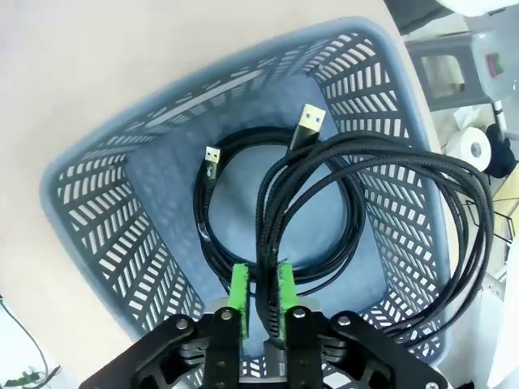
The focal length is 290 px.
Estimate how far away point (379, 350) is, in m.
0.080
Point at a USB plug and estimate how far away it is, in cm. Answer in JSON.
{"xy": [305, 137], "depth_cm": 14.6}
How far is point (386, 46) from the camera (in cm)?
13.8
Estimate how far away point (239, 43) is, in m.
0.243
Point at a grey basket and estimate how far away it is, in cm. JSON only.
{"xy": [107, 231], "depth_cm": 19.1}
